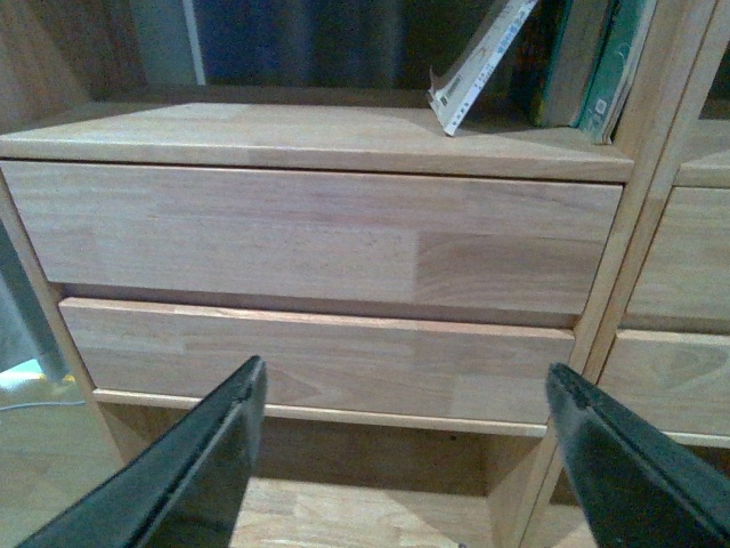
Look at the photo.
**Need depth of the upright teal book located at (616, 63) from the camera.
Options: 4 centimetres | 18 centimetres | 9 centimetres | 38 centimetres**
38 centimetres

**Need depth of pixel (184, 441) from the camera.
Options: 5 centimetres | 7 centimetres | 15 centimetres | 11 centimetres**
7 centimetres

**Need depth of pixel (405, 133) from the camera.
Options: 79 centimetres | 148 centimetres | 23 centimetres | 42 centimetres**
42 centimetres

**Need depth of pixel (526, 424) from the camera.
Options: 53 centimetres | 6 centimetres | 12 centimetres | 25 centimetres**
53 centimetres

